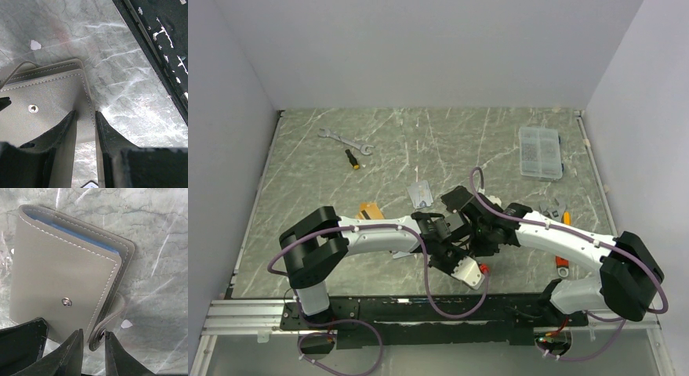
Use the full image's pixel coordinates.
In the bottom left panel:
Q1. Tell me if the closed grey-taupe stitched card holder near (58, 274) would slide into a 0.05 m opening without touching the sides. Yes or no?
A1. no

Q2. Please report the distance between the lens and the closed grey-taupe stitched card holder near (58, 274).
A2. 0.162 m

